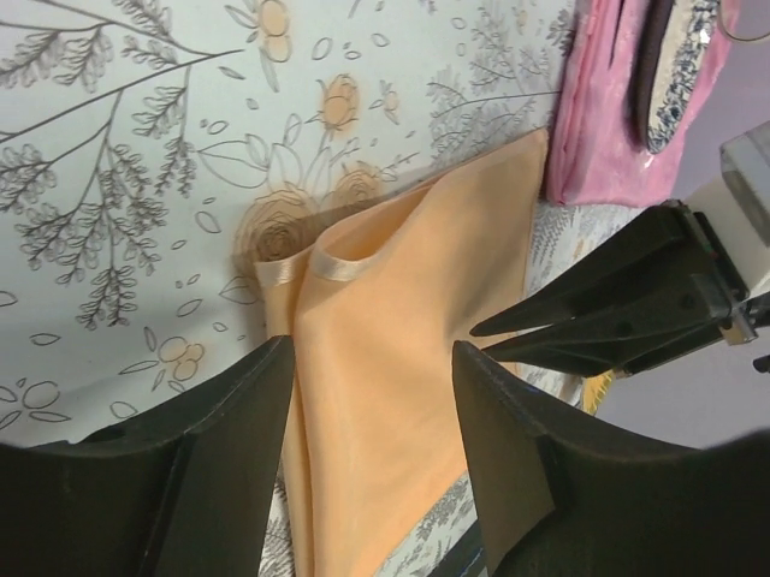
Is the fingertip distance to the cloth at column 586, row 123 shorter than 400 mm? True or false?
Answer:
True
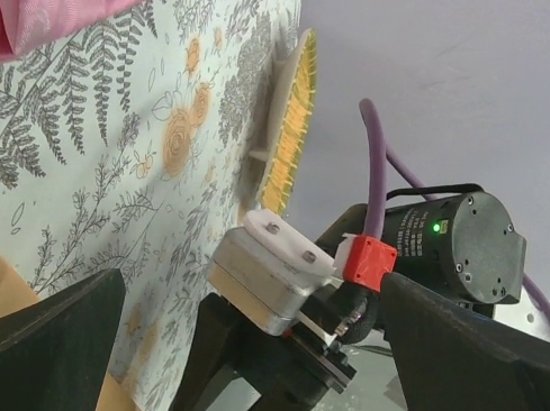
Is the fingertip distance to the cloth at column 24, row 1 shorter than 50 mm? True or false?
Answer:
False
